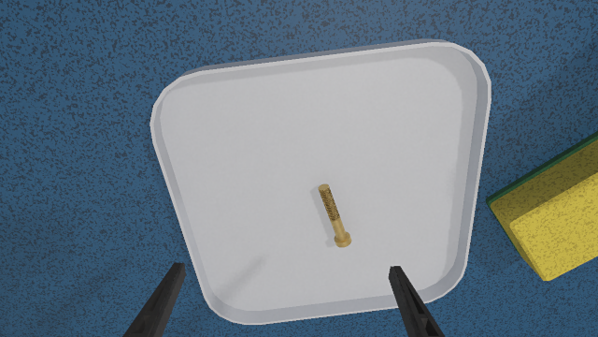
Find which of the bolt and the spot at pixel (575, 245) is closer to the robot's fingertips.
The bolt.
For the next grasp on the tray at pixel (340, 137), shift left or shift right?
Right.
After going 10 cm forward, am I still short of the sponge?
Nope.
